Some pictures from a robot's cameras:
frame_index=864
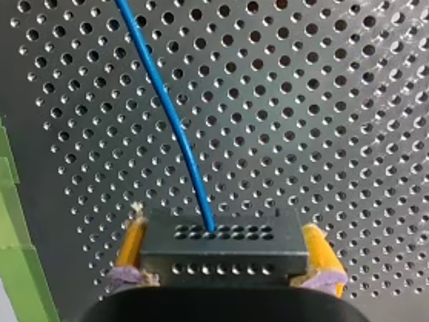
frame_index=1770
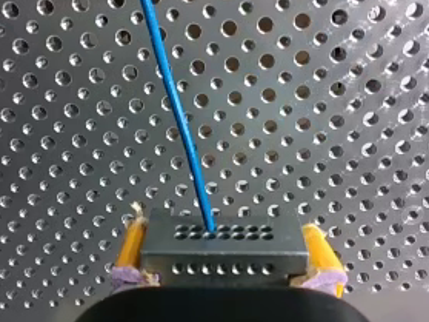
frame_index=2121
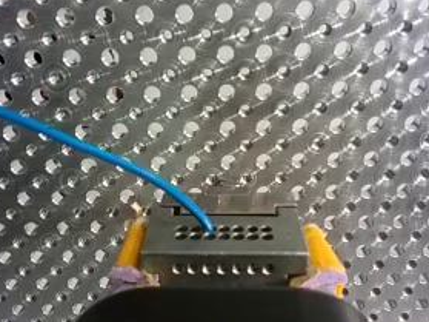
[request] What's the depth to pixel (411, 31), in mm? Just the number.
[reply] 234
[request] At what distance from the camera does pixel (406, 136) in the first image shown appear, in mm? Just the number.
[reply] 367
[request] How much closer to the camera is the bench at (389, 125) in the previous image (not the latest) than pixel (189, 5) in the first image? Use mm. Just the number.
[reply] 48
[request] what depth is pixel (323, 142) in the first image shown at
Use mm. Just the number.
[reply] 370
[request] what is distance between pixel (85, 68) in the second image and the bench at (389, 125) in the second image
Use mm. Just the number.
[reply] 184
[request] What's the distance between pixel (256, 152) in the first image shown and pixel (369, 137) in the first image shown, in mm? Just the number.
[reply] 90
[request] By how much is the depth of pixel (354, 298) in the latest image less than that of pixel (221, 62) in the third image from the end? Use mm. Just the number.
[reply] 52
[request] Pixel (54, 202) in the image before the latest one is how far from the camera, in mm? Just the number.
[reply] 314
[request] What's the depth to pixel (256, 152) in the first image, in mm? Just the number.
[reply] 378
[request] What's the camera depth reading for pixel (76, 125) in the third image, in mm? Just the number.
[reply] 257
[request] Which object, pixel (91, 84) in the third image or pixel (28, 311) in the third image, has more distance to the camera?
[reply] pixel (28, 311) in the third image
